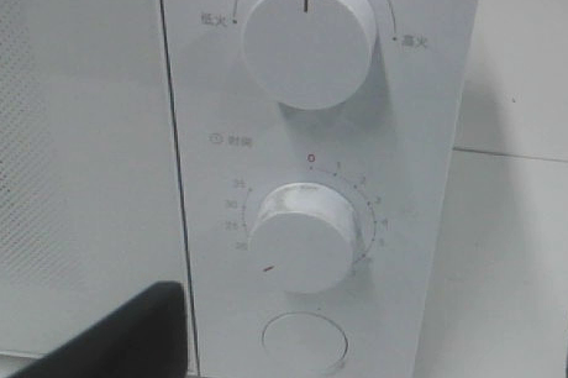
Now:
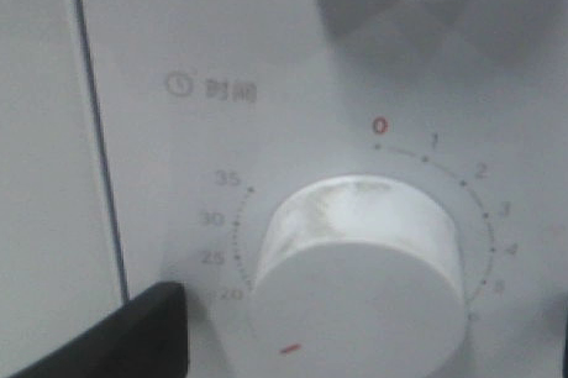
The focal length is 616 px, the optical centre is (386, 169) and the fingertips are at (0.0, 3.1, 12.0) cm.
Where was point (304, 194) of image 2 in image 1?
[276, 191]
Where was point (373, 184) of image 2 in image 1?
[309, 186]
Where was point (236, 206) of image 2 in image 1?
[243, 198]
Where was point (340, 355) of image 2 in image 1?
[293, 272]
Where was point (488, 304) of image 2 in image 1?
[377, 252]
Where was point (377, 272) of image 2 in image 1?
[307, 227]
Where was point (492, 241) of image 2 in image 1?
[374, 217]
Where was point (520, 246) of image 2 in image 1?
[388, 220]
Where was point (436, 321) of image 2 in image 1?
[339, 254]
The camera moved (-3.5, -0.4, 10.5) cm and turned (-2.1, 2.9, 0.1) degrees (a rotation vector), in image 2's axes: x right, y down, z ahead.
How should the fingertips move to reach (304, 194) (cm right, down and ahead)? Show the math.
In image 1: (276, 191)
Lens distortion: small
With the camera's turn undone = (276, 191) rotated by (2.1, -2.9, -0.1) degrees = (244, 169)
Parallax in x = 244 - 304 = -60 px
Pixels from centre = 244 - 386 = -142 px
Depth = (focal length · move right - pixels from centre · move ahead) / parallax = (616 · (-3.5) - (-142) · 10.5) / (-60) = (-2156 - (-1491)) / (-60) = -665 / (-60) = 11.1 cm
Right of the camera = (x - centre x) · depth / focal length = (304 - 386) · 11.1 / 616 = -1.5 cm
Down from the camera = (y - centre y) · depth / focal length = (194 - 169) · 11.1 / 616 = 0.5 cm
From the fingertips = (right, down, depth) - fingertips = (-1.5, 0.5, 11.1) - (0.0, 3.1, 12.0) = (-1.5, -2.6, -0.9) cm
Between the fingers? no
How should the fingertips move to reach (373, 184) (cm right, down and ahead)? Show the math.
In image 1: (309, 186)
Lens distortion: small
With the camera's turn undone = (309, 186) rotated by (2.1, -2.9, -0.1) degrees = (277, 164)
Parallax in x = 277 - 373 = -96 px
Pixels from centre = 277 - 386 = -109 px
Depth = (focal length · move right - pixels from centre · move ahead) / parallax = (616 · (-3.5) - (-109) · 10.5) / (-96) = (-2156 - (-1144.5)) / (-96) = -1011.5 / (-96) = 10.5 cm
Right of the camera = (x - centre x) · depth / focal length = (373 - 386) · 10.5 / 616 = -0.2 cm
Down from the camera = (y - centre y) · depth / focal length = (184 - 169) · 10.5 / 616 = 0.3 cm
From the fingertips = (right, down, depth) - fingertips = (-0.2, 0.3, 10.5) - (0.0, 3.1, 12.0) = (-0.2, -2.8, -1.5) cm
Between the fingers? no
